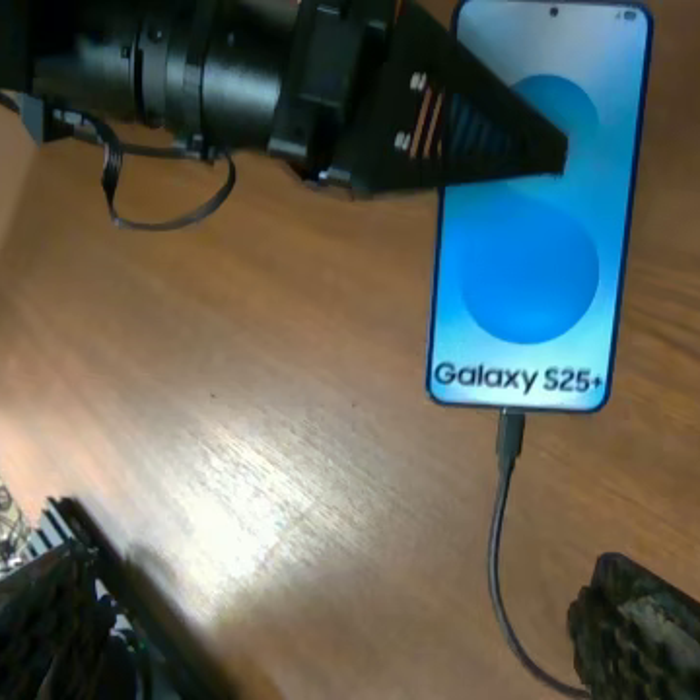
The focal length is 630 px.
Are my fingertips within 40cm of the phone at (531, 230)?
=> Yep.
